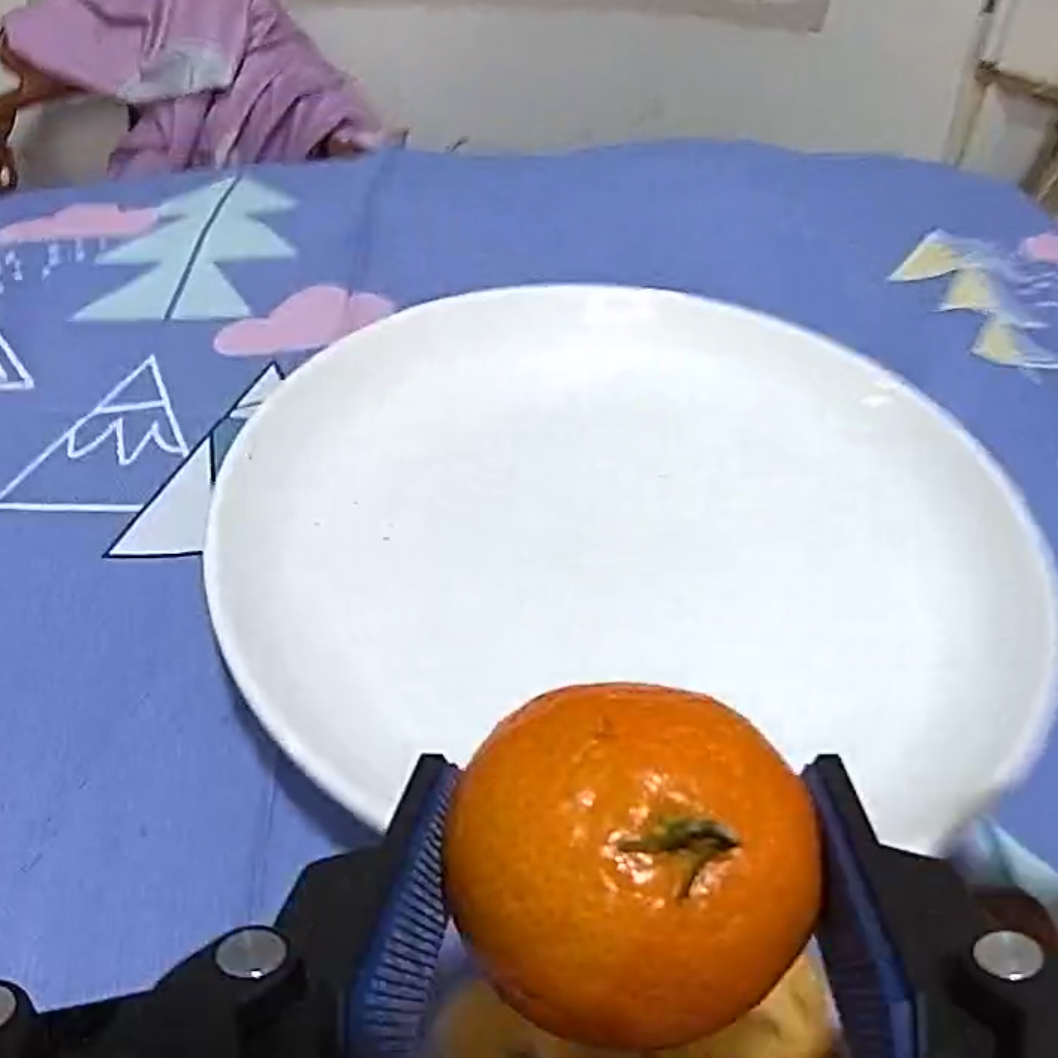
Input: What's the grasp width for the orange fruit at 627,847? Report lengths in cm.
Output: 4.3 cm.
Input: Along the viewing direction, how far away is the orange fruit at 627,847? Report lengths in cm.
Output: 9.2 cm.
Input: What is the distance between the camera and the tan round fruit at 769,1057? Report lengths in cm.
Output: 16.0 cm.
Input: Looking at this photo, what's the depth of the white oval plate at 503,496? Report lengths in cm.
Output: 30.8 cm.
